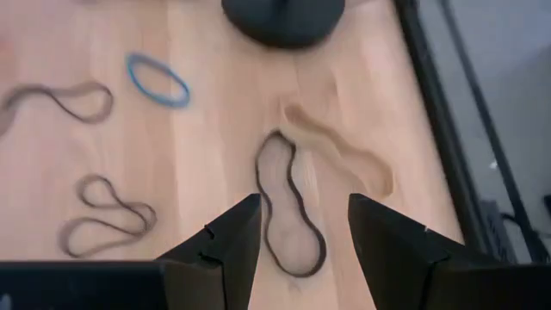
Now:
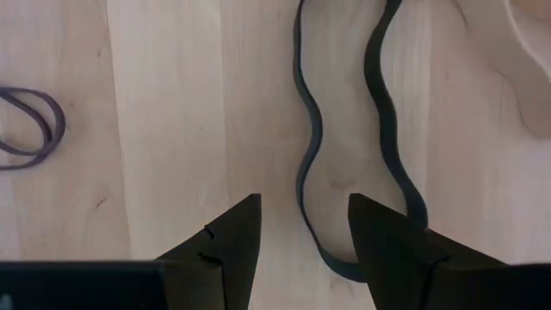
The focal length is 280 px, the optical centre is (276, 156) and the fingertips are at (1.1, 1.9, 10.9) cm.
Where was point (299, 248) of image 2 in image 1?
[266, 268]
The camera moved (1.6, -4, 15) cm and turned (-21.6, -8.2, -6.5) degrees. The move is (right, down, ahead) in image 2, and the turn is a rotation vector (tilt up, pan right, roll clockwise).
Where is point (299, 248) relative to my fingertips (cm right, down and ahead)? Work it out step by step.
Same point in image 1: (266, 268)
Lens distortion: small
With the camera's turn undone = (266, 268) rotated by (21.6, 8.2, 6.5) degrees = (300, 158)
Disparity in y = 158 - 248 = -90 px
Pixels from centre = 158 - 156 = 2 px
Depth = (focal length × move down - pixels from centre × move ahead) / disparity = (280 × (-4) - 2 × 15) / (-90) = (-1120 - 30) / (-90) = -1150 / (-90) = 12.8 cm
Right of the camera = (x - centre x) × depth / focal length = (299 - 276) × 12.8 / 280 = 1.1 cm
Down from the camera = (y - centre y) × depth / focal length = (248 - 156) × 12.8 / 280 = 4.2 cm
Offset = (right, down, depth) - fingertips = (1.1, 4.2, 12.8) - (1.1, 1.9, 10.9) = (0.0, 2.3, 1.9) cm
Between the fingers? no
